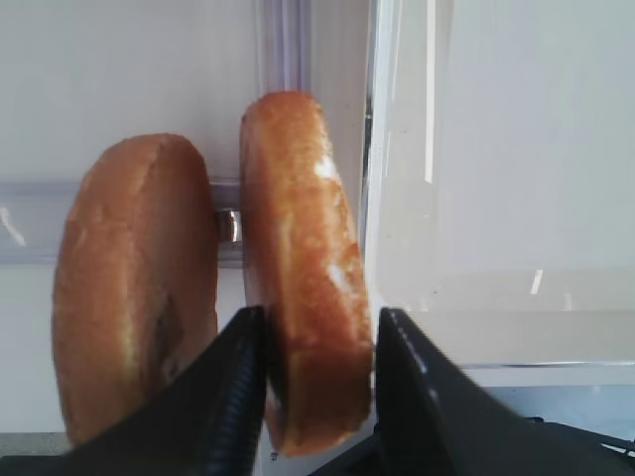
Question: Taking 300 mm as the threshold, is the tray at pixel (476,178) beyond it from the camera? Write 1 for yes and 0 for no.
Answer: 0

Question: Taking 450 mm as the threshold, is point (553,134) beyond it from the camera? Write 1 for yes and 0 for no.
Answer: 0

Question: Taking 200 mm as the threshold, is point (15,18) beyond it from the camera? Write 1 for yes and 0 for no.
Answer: 0

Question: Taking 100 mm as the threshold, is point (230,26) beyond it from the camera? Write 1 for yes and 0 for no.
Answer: 1

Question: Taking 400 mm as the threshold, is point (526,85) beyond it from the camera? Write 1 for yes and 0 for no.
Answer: 0

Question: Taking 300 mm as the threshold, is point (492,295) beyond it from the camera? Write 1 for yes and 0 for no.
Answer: 0

